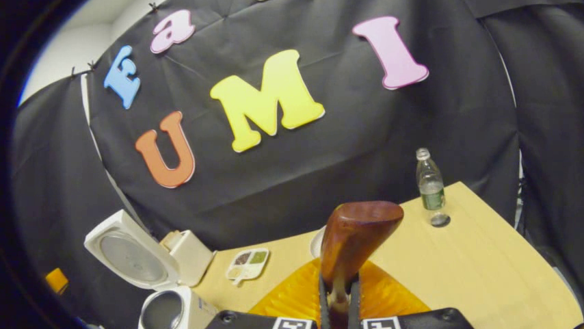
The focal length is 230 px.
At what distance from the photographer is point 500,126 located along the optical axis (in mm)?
535

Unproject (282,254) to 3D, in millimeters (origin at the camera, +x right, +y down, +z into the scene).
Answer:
(-39, 317, 636)

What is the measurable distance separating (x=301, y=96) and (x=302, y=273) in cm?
66.3

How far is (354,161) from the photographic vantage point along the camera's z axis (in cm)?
69.7

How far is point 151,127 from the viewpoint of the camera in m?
0.806

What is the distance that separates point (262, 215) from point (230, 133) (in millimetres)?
363

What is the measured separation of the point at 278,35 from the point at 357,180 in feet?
2.127

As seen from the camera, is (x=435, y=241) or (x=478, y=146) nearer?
(x=435, y=241)

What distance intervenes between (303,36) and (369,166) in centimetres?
56.4

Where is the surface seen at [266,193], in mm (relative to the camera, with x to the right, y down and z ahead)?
(-95, 119, 788)

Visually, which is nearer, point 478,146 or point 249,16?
point 478,146

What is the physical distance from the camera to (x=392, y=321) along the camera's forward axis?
55mm

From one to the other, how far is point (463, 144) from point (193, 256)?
1.085 meters

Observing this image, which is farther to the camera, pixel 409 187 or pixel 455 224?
pixel 409 187

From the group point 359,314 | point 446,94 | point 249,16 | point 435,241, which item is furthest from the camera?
point 249,16

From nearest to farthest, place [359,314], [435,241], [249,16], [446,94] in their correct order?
[359,314]
[435,241]
[446,94]
[249,16]

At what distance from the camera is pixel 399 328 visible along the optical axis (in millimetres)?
49

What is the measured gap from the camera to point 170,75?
74.1 centimetres

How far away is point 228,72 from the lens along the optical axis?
71.9cm

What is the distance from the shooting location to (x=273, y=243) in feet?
2.378

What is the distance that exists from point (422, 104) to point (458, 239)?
1.619ft

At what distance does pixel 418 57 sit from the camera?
563 mm

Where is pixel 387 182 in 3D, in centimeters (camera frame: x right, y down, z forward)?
(32.2, 6.8, 69.5)
